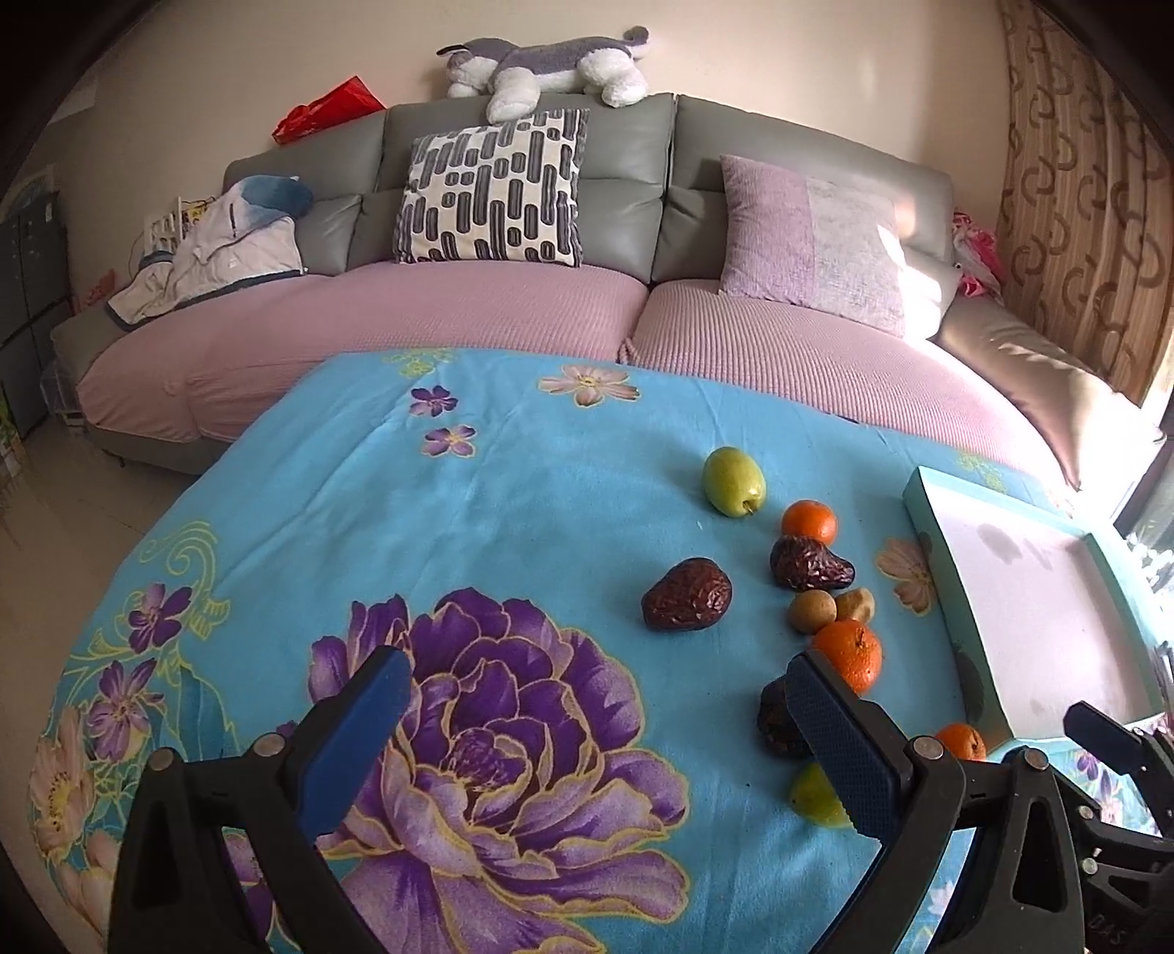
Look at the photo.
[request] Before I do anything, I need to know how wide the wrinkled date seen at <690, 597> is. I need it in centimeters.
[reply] 4.2 cm
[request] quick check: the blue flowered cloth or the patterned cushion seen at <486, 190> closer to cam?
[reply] the blue flowered cloth
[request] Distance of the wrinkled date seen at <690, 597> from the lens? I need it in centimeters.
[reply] 20.3 cm
